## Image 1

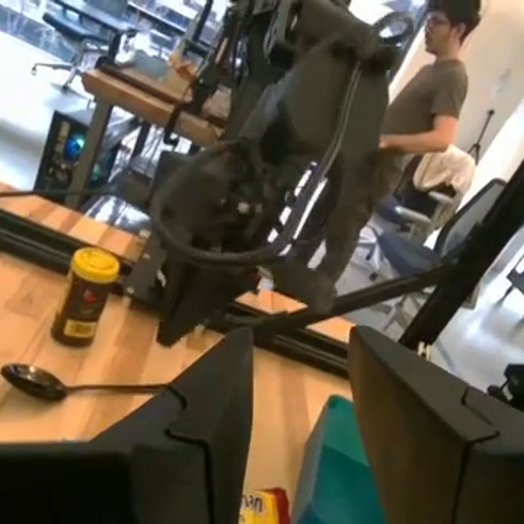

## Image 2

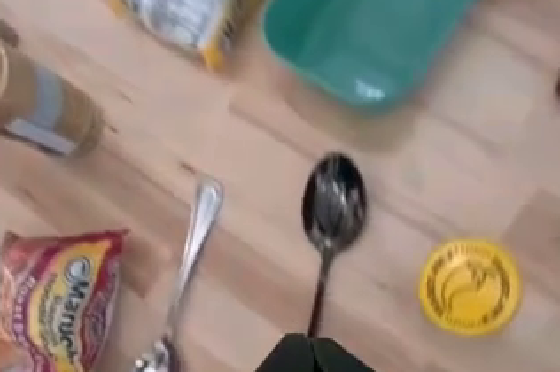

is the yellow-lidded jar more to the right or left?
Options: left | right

right

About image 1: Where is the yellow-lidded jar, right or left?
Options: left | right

left

